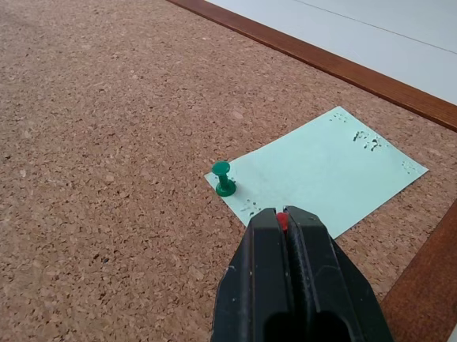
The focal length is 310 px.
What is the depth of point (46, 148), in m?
0.132
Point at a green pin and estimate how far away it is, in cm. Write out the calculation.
Pixel: (224, 178)
Edge pixels: (219, 161), (227, 196)
Size in the image = √((227 − 219)² + (196 − 161)²) = 36 px
Actual size ≈ 1.4 cm
Depth = focal length × actual size ÷ size in the image = 310 × 1.4 ÷ 36 = 12.1 cm
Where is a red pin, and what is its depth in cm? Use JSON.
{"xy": [280, 218], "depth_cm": 9.2}
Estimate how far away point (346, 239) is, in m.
0.104
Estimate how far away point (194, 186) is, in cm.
11.9
